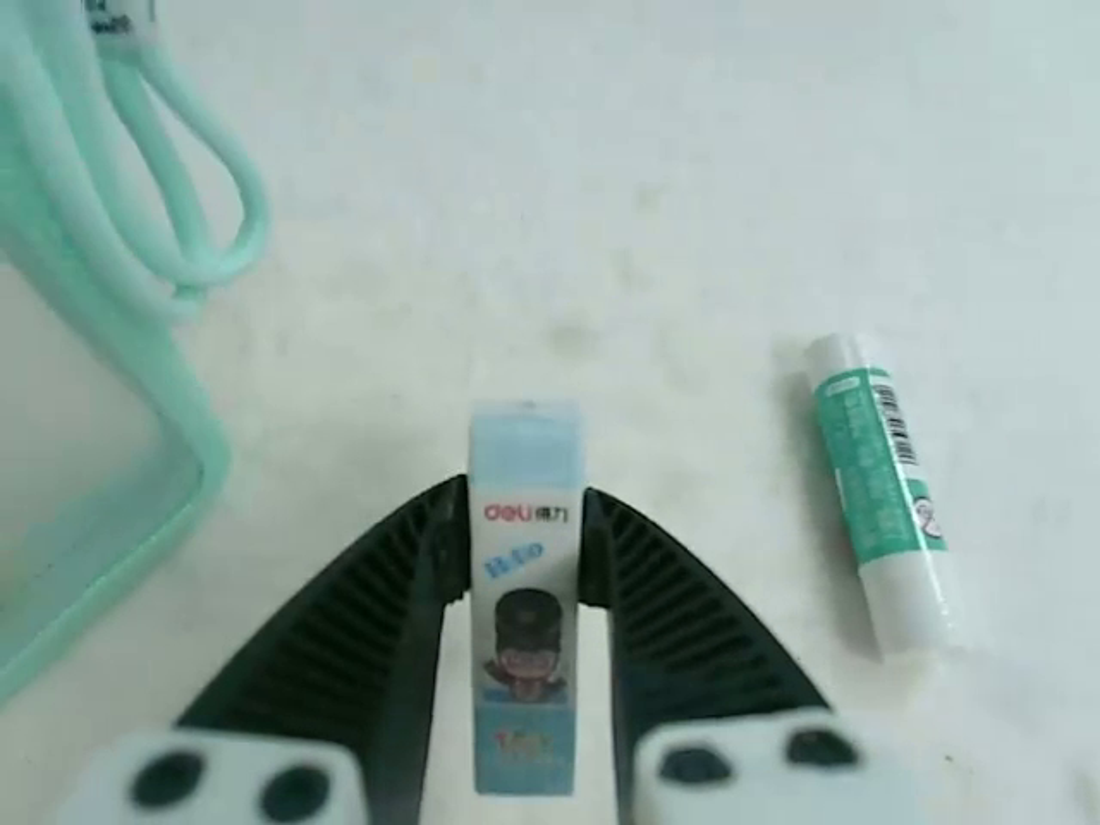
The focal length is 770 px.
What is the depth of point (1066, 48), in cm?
30.1
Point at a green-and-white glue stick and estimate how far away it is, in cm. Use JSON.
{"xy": [880, 497], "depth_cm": 18.4}
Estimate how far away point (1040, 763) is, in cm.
17.0
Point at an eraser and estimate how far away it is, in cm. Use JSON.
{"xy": [525, 585], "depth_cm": 12.4}
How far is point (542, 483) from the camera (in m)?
0.122
